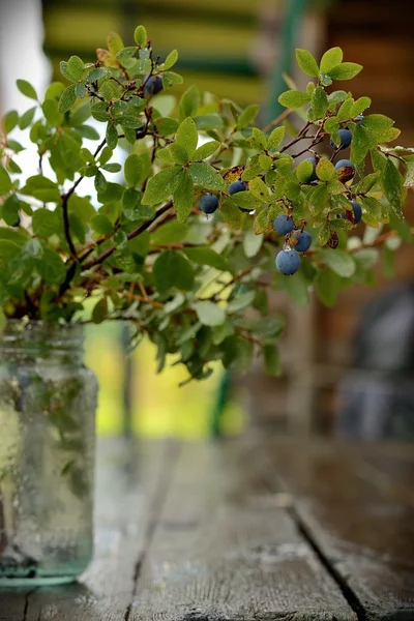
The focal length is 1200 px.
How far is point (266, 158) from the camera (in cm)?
53.0
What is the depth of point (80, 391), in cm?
65.4
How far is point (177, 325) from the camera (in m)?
0.657
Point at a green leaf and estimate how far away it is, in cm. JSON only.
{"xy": [393, 187], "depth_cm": 54.3}
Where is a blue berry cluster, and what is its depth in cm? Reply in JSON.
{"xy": [292, 244], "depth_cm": 54.4}
